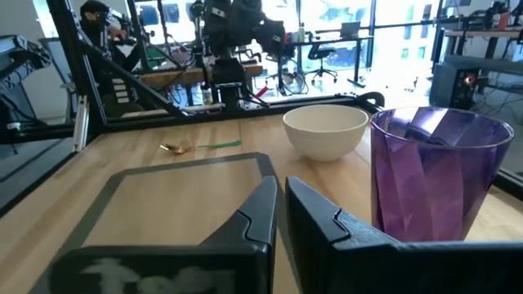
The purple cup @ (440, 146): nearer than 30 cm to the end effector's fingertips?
yes
